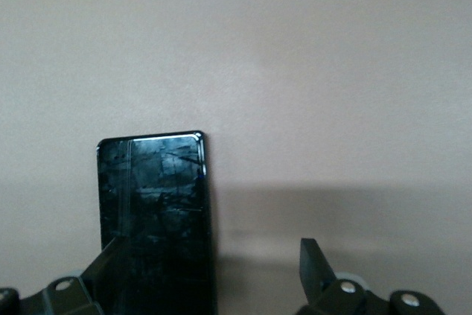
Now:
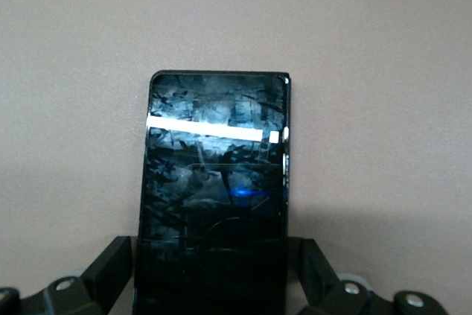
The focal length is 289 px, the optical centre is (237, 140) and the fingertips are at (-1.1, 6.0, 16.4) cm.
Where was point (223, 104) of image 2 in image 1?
[153, 162]
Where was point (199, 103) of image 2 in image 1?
[134, 163]
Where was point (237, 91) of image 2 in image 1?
[162, 150]
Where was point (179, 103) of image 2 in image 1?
[119, 164]
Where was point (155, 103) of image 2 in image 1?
[102, 166]
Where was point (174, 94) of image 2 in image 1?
[115, 157]
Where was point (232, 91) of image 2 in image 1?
[158, 151]
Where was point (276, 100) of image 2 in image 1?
[192, 154]
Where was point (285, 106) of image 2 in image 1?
[199, 158]
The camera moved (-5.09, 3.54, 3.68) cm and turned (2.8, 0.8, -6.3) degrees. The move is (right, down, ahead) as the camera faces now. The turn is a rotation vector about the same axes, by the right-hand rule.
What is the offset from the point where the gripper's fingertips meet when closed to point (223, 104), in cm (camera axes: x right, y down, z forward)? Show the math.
In image 1: (153, 162)
Lens distortion: small
Corrected for the turn = (153, 162) rotated by (-2.8, -0.8, 6.3) degrees = (146, 167)
Parallax in x = 146 - 223 = -77 px
Pixels from centre = 146 - 237 = -91 px
Depth = (focal length × move right - pixels from centre × move ahead) / parallax = (289 × (-5.09) - (-91) × 3.68) / (-77) = (-1471.01 - (-334.88)) / (-77) = -1136.13 / (-77) = 14.8 cm
Right of the camera = (x - centre x) × depth / focal length = (223 - 237) × 14.8 / 289 = -0.7 cm
Down from the camera = (y - centre y) × depth / focal length = (104 - 140) × 14.8 / 289 = -1.8 cm
Offset = (right, down, depth) - fingertips = (-0.7, -1.8, 14.8) - (-1.1, 6.0, 16.4) = (0.4, -7.8, -1.6) cm
If I closed now, would that point be between the fingertips? no
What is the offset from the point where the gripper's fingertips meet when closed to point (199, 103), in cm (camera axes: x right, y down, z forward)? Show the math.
In image 1: (134, 163)
Lens distortion: small
Corrected for the turn = (134, 163) rotated by (-2.8, -0.8, 6.3) degrees = (126, 166)
Parallax in x = 126 - 199 = -73 px
Pixels from centre = 126 - 237 = -111 px
Depth = (focal length × move right - pixels from centre × move ahead) / parallax = (289 × (-5.09) - (-111) × 3.68) / (-73) = (-1471.01 - (-408.48)) / (-73) = -1062.53 / (-73) = 14.6 cm
Right of the camera = (x - centre x) × depth / focal length = (199 - 237) × 14.6 / 289 = -1.9 cm
Down from the camera = (y - centre y) × depth / focal length = (103 - 140) × 14.6 / 289 = -1.9 cm
Offset = (right, down, depth) - fingertips = (-1.9, -1.9, 14.6) - (-1.1, 6.0, 16.4) = (-0.8, -7.9, -1.8) cm
If I closed now, would that point be between the fingertips? no
